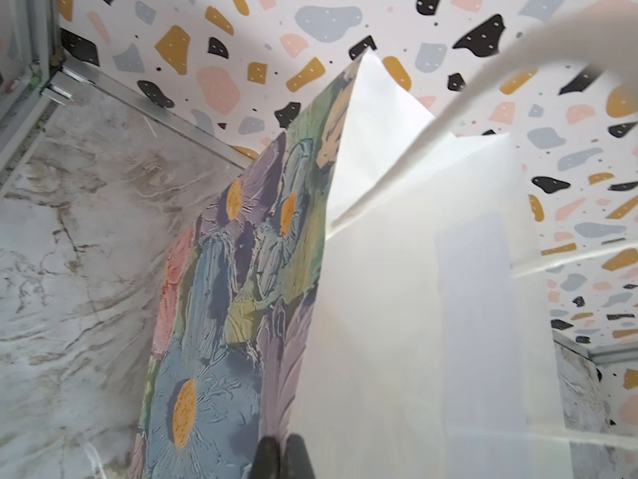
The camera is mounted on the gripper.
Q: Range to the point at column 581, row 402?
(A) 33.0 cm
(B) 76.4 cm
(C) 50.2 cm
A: B
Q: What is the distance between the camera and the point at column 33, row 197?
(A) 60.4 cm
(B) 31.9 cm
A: B
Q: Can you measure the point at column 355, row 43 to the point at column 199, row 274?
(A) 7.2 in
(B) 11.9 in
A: B
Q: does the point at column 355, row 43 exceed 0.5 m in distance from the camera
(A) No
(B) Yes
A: A
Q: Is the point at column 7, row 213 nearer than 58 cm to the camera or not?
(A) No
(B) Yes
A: B
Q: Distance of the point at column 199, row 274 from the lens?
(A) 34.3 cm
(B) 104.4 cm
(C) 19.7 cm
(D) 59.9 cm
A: C
